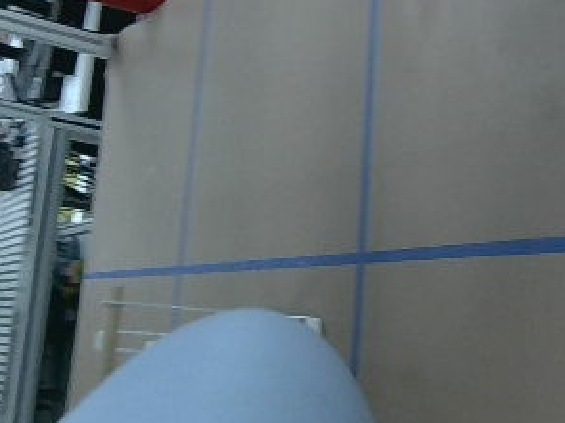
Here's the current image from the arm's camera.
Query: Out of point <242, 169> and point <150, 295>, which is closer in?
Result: point <242, 169>
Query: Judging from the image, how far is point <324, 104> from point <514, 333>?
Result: about 34.0 cm
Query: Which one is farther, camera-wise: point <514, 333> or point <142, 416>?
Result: point <514, 333>
